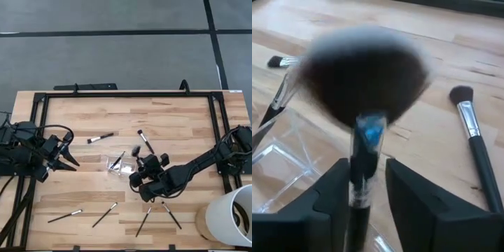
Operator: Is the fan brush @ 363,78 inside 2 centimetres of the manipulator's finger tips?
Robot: no
